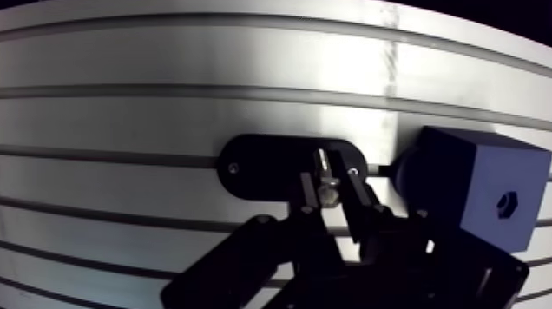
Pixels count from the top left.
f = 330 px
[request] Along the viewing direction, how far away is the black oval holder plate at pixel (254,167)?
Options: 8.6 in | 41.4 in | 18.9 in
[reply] 8.6 in
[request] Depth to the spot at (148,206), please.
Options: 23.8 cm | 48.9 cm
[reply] 23.8 cm
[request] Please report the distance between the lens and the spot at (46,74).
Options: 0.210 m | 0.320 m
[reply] 0.210 m
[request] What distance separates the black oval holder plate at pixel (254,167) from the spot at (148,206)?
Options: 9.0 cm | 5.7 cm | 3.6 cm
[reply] 9.0 cm
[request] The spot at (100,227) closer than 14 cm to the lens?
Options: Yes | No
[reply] No
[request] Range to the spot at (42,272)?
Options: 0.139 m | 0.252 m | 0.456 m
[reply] 0.252 m
